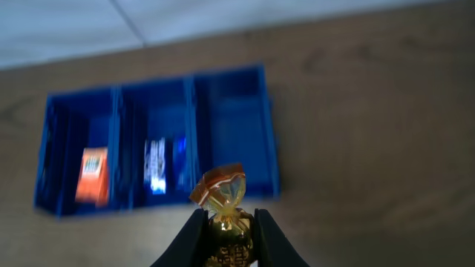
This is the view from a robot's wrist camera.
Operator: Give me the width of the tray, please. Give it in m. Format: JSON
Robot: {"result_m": 0.168}
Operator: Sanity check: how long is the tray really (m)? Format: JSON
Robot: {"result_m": 0.290}
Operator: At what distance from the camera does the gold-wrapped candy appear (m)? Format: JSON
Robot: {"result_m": 0.080}
